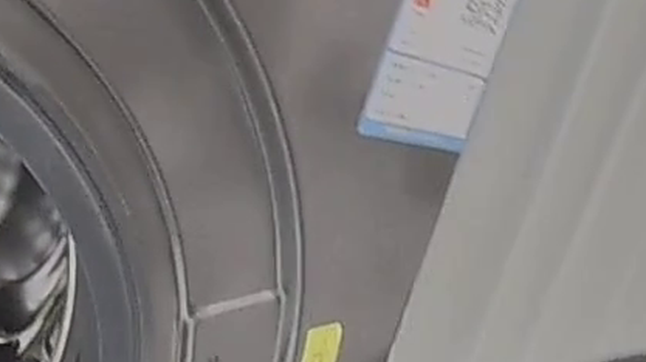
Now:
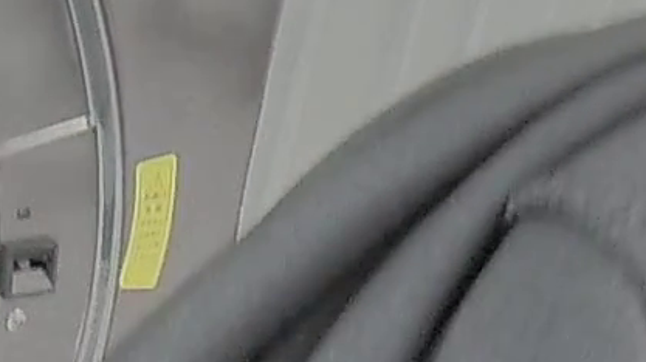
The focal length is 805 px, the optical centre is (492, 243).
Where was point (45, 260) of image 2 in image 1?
out of view
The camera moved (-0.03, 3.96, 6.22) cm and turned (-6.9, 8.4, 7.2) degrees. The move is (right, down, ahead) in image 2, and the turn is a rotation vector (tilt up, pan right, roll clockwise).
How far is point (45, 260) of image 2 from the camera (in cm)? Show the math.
Same point in image 1: out of view, so can't triangulate
Depth by eye ≈ 27.6 cm
